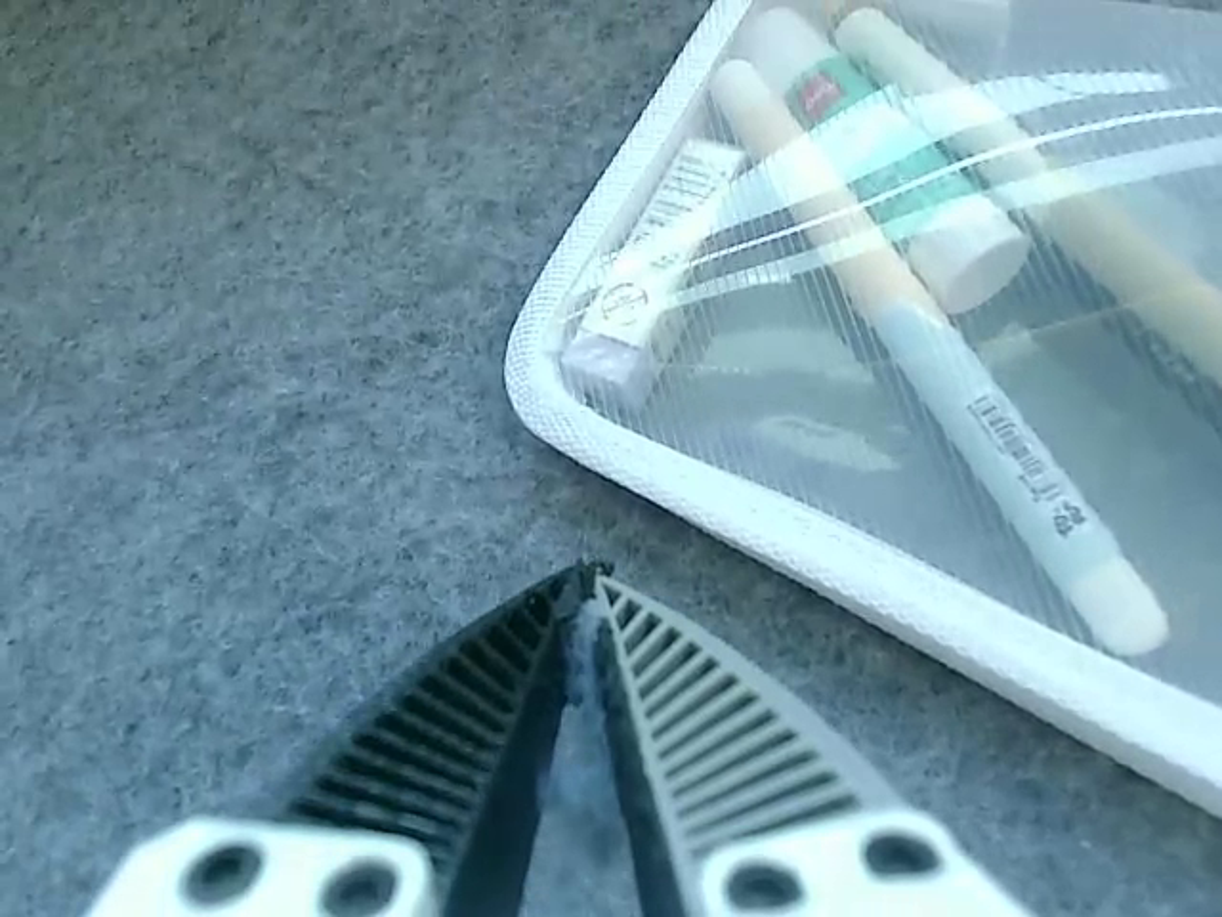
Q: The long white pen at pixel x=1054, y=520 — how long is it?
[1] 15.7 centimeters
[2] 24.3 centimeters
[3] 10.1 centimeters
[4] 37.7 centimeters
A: 1
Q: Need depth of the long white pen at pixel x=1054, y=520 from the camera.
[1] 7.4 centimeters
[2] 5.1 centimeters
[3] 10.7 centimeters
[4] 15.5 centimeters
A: 4
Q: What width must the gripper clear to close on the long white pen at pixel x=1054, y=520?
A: 1.3 centimeters.
